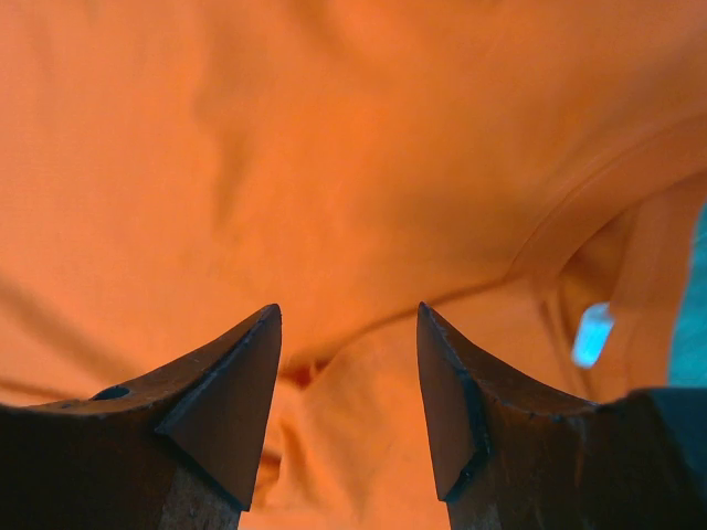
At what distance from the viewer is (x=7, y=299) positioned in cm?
25.4

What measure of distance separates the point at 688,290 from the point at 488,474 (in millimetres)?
174

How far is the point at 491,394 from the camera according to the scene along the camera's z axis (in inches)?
2.91

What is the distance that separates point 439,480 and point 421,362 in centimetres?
3.8

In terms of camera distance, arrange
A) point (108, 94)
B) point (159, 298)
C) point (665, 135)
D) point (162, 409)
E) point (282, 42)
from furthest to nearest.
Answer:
point (159, 298), point (108, 94), point (282, 42), point (665, 135), point (162, 409)

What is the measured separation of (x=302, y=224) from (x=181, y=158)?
65mm

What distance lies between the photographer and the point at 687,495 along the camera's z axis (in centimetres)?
3.0

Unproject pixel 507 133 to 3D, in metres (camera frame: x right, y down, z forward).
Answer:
(0.059, -0.053, 0.175)

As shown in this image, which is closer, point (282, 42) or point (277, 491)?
point (282, 42)

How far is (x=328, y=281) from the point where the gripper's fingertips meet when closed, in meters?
0.07

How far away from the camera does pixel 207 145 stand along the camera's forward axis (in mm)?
201

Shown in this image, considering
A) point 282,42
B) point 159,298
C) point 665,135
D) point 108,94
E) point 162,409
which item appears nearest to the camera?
point 162,409

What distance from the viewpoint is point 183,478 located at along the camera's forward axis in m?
0.07

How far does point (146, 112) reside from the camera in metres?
0.20

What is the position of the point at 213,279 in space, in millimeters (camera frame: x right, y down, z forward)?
(-77, 9, 224)

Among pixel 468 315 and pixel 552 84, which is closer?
pixel 552 84

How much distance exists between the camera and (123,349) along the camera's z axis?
25.1 cm

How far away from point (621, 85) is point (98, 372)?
30.4 centimetres

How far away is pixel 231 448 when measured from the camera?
0.10 metres

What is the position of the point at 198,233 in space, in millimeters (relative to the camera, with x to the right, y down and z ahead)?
(-82, -15, 217)

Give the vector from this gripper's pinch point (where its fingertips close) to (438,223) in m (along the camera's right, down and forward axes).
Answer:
(0.039, -0.036, 0.044)

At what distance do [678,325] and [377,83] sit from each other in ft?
0.56

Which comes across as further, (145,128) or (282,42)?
(145,128)

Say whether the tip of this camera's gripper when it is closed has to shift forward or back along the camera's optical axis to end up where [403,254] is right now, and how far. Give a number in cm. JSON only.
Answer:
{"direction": "forward", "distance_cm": 5.2}

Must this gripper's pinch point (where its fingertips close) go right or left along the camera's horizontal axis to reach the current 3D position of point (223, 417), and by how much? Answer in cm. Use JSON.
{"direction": "left", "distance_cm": 2.4}

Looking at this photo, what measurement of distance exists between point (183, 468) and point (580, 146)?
0.17 m

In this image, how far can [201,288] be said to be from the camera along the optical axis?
0.745ft
